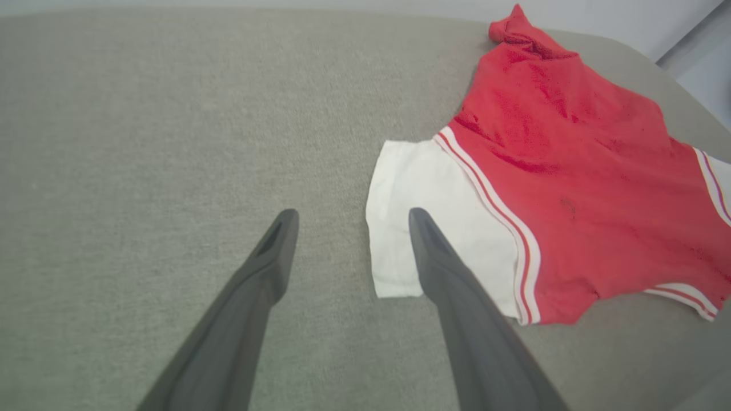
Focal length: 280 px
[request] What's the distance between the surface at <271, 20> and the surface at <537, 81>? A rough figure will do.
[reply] 31 cm
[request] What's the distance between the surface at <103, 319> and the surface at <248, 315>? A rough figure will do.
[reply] 15 cm
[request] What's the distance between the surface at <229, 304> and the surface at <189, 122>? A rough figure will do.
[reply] 20 cm
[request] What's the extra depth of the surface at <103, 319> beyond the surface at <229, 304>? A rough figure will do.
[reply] 8 cm
